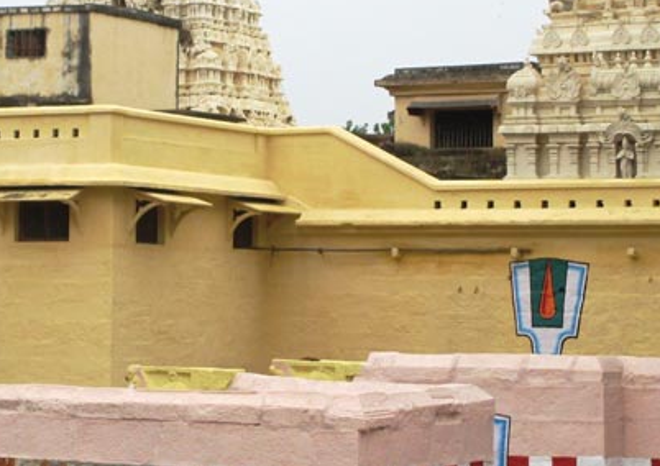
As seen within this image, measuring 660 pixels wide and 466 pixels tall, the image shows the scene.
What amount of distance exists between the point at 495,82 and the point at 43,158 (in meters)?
30.6

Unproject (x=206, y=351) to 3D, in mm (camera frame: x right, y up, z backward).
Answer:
(-1407, -1352, -26808)

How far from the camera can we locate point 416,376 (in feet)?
62.7

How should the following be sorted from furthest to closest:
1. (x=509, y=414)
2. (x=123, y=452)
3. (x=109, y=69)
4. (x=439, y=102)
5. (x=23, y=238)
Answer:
(x=439, y=102) > (x=109, y=69) > (x=23, y=238) > (x=509, y=414) > (x=123, y=452)

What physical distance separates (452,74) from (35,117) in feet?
101

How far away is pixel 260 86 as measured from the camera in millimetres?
63558

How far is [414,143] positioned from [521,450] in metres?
37.3

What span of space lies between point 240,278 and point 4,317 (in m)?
3.11

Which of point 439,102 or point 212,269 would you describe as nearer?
point 212,269

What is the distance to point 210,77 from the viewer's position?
61796 mm

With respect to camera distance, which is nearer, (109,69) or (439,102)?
(109,69)

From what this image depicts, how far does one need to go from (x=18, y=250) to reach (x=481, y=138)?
31.4 m

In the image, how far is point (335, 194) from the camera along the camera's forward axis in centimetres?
2815

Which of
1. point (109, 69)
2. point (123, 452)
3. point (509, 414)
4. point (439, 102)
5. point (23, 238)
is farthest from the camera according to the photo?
point (439, 102)

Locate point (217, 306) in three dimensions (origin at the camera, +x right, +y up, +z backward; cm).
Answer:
(-129, -84, -2711)

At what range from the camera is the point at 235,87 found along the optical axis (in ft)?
205

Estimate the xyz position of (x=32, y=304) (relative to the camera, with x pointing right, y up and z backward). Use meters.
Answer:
(-3.27, -0.78, -25.82)

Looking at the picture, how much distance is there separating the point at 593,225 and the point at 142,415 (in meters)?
11.9

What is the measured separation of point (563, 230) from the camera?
26.5m

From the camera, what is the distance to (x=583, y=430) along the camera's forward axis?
1890cm

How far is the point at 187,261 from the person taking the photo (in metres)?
26.6

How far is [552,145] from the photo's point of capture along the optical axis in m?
41.9

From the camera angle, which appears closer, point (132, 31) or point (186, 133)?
point (186, 133)
